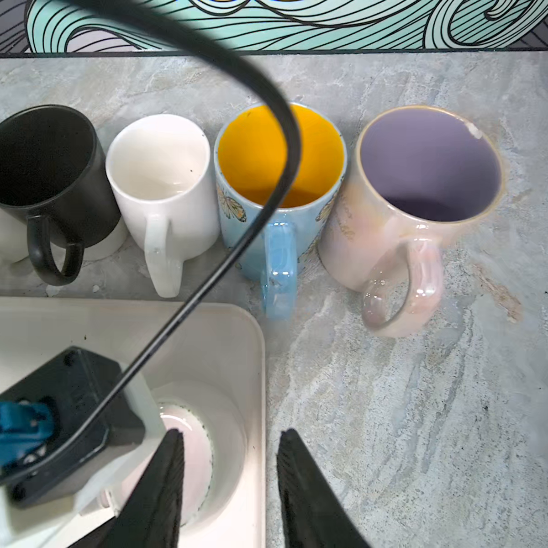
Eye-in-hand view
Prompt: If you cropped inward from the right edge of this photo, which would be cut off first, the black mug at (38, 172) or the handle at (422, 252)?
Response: the handle

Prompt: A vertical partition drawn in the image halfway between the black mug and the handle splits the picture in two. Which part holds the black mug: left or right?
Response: left

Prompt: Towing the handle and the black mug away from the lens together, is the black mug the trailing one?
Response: no

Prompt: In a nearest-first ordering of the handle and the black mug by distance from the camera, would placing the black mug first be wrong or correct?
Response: wrong

